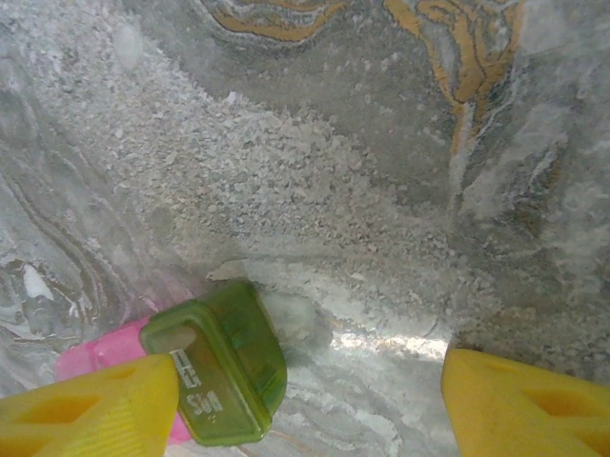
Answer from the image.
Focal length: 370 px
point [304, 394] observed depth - 12 cm
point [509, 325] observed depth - 8 cm
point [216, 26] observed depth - 10 cm
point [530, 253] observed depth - 8 cm
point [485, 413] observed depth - 7 cm
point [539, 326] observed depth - 8 cm
